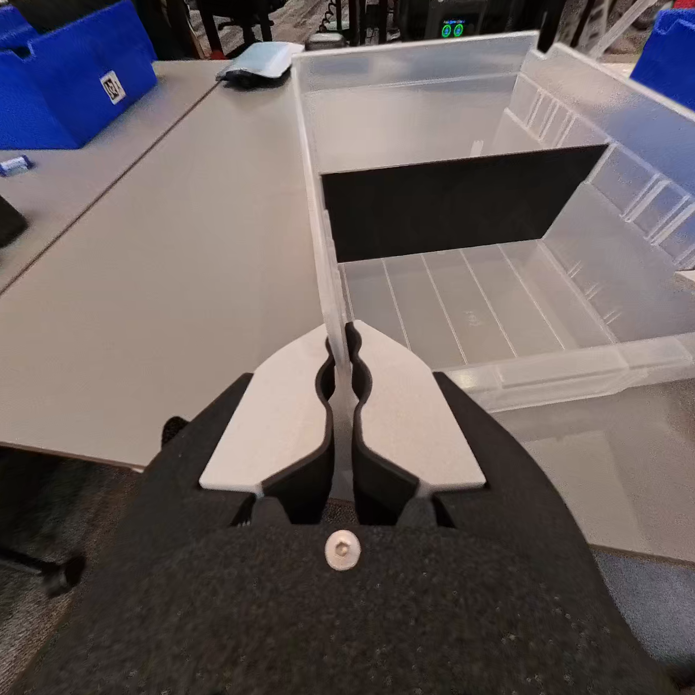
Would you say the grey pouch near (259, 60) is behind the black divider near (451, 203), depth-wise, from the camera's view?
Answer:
Yes.
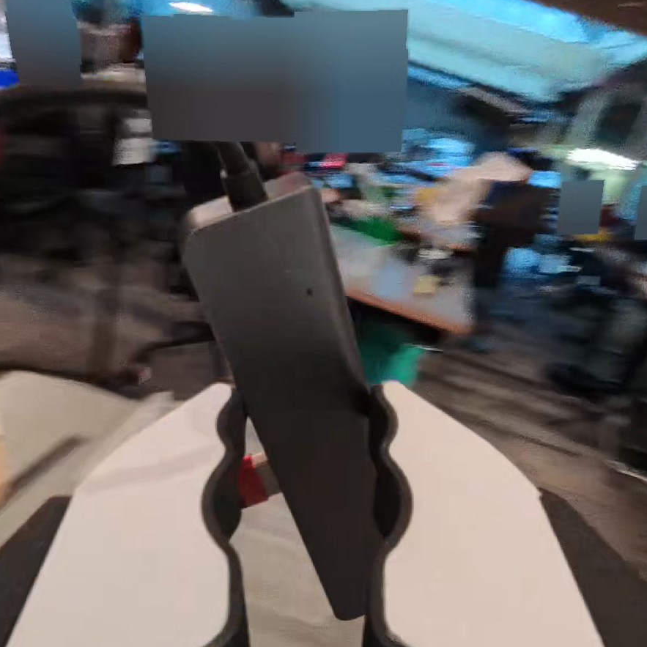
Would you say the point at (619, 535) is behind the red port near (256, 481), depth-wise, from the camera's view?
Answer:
Yes.
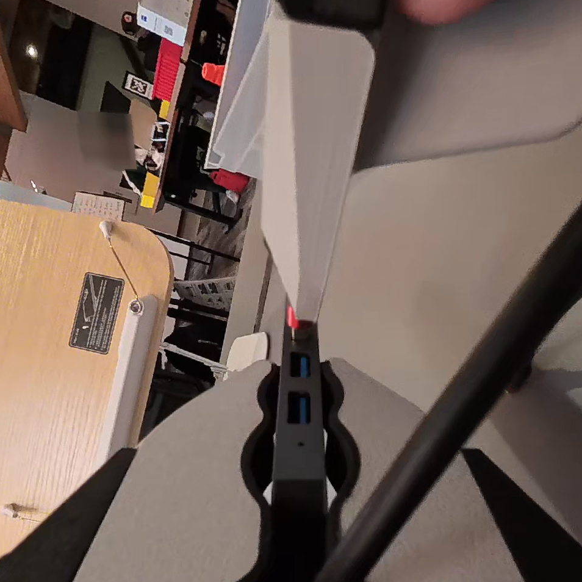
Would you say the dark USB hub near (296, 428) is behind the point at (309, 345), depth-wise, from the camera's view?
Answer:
No.
